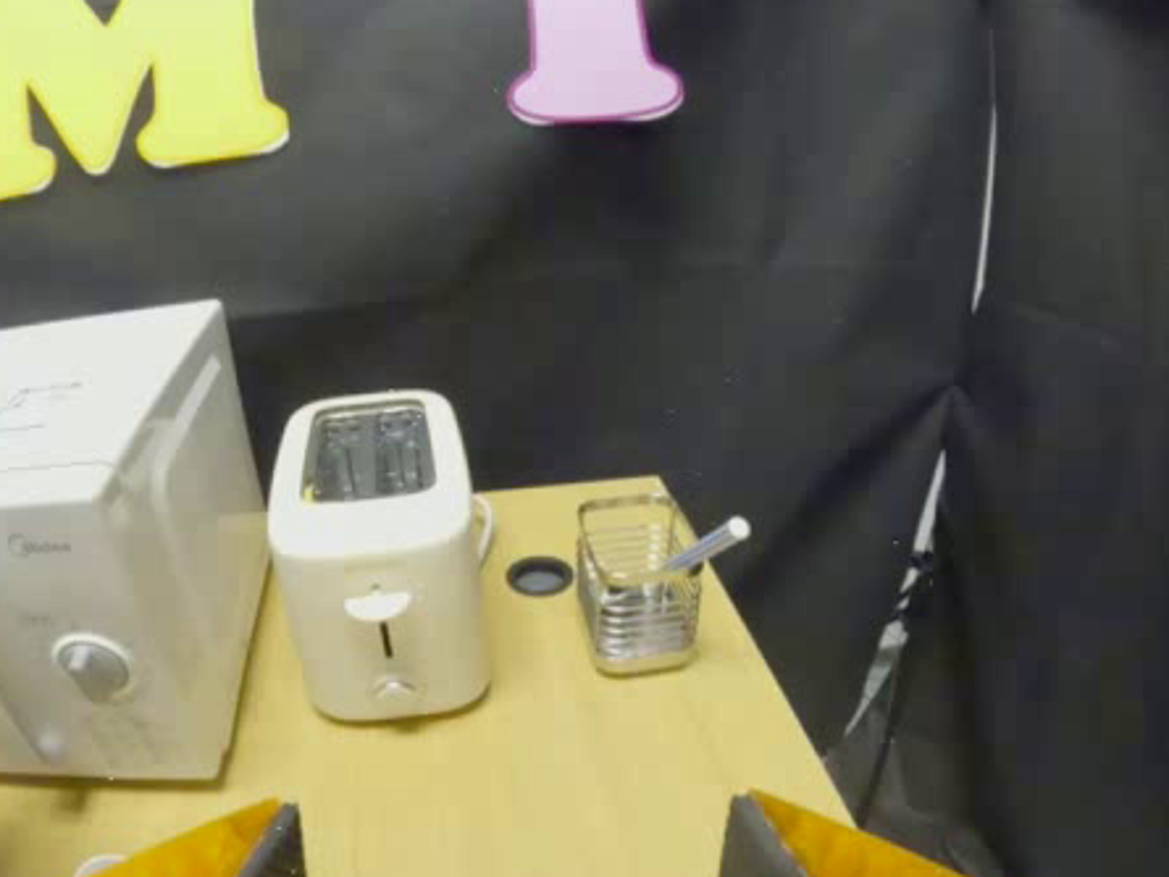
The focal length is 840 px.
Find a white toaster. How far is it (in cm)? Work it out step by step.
Pixel: (382, 526)
Edge pixels: (271, 556), (487, 556)
Apparent span = 487 - 271 = 216 px
Actual span ≈ 12.7 cm
Distance from the camera = focal length * actual span / apparent span = 840 * 12.7 / 216 = 49.4 cm
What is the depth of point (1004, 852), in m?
0.825
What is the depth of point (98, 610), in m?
0.397
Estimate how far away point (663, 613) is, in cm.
55.4
